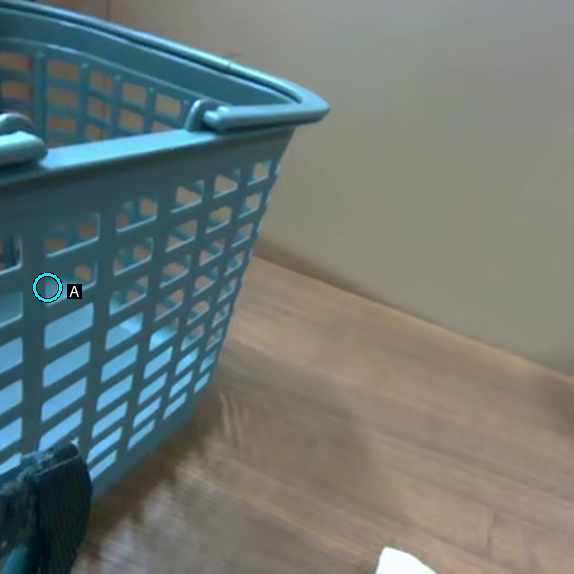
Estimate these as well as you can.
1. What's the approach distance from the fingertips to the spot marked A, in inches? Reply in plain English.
About 4.7 in, forward only.
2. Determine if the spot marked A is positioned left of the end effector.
Yes
